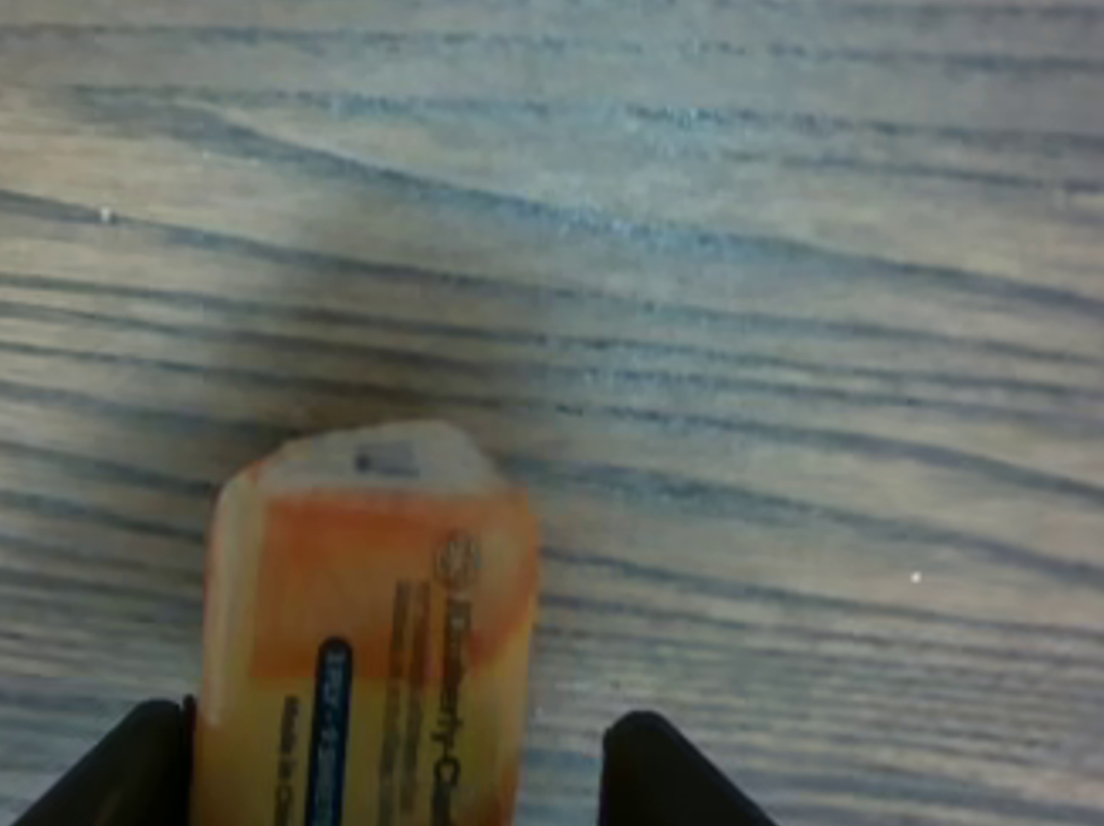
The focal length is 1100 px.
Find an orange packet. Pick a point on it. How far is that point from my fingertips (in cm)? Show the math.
Where the fingertips would meet: pixel (408, 765), depth ~ 9.5 cm
Orange packet: pixel (377, 533), depth ~ 7.8 cm
Ahead = object depth - fingertip depth = 7.8 - 9.5 = -1.7 cm
Right of the fingertips ~ -0.2 cm
Down from the fingertips ~ -2.3 cm
Total distance = sqrt(ahead**2 + right**2 + down**2) = sqrt((-1.7)**2 + (-0.2)**2 + (-2.3)**2) = 2.9 cm
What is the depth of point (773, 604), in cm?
13.3
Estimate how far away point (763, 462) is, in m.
0.133
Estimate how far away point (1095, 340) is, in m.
0.133
